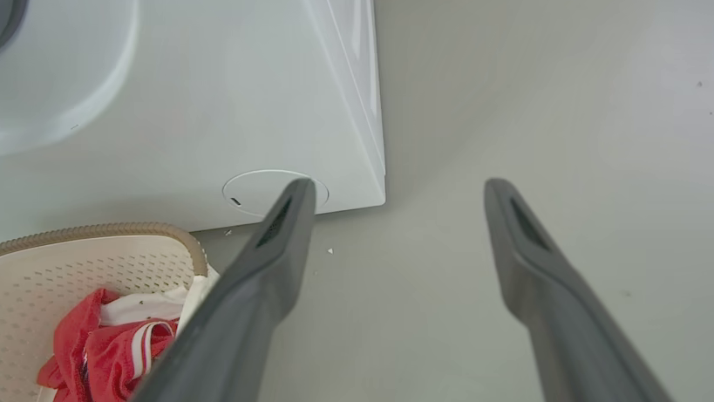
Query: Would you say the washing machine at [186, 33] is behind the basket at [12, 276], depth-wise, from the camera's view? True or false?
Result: false
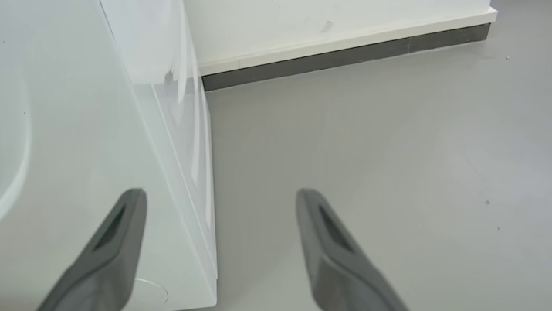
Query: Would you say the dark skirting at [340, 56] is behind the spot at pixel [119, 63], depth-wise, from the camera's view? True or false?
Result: true
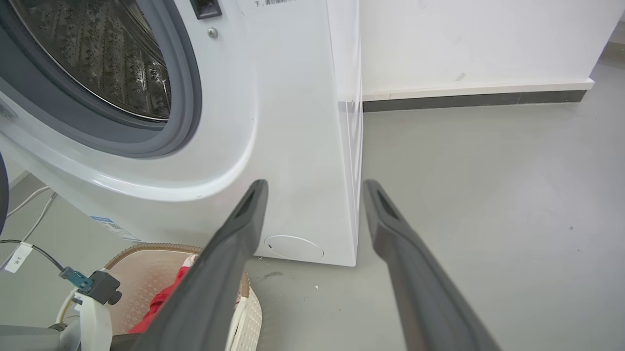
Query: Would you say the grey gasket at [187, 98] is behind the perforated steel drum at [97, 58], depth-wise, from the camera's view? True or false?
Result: false
